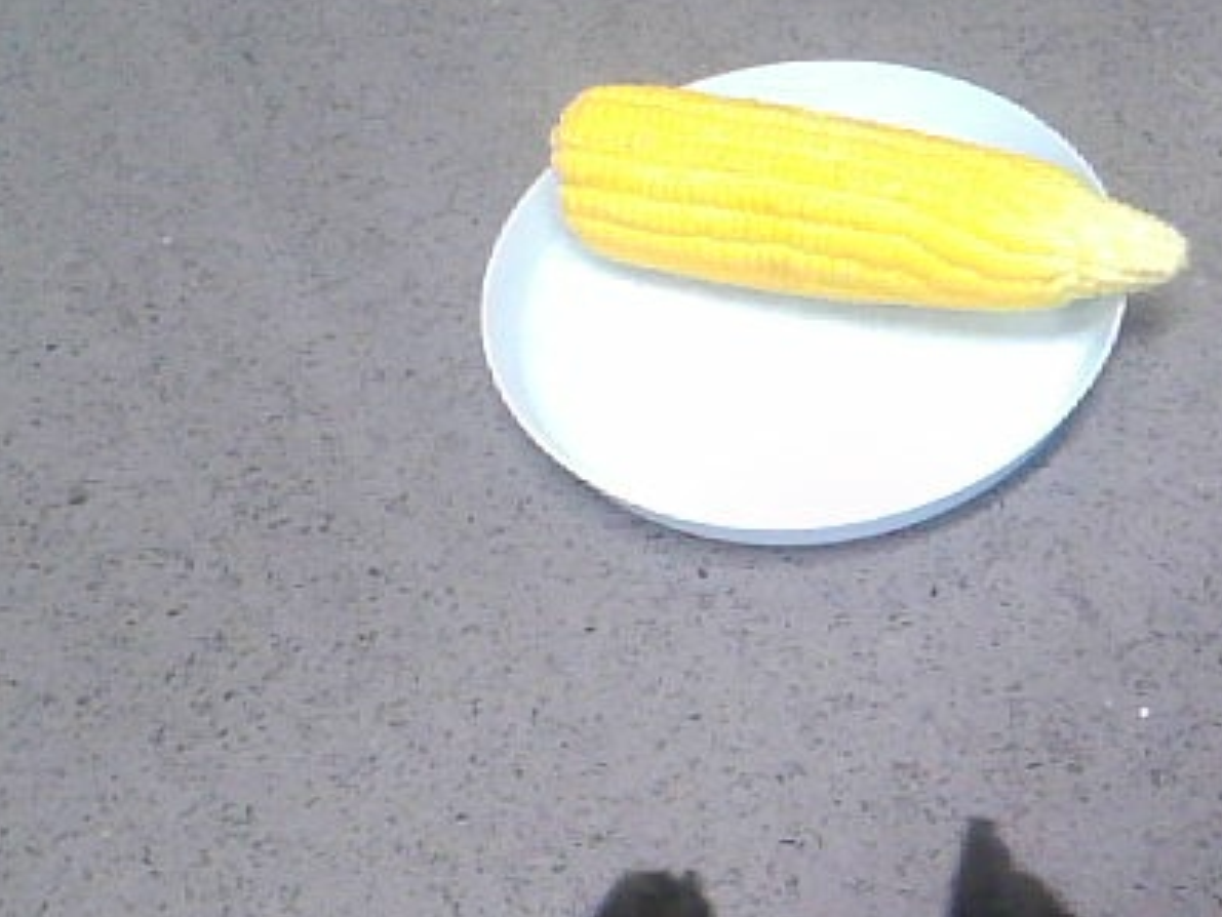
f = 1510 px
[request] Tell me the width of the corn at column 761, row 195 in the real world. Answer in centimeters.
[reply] About 4.7 cm.
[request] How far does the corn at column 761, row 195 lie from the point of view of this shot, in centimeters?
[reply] About 40.7 cm.
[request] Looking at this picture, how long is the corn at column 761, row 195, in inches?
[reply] About 6.9 in.
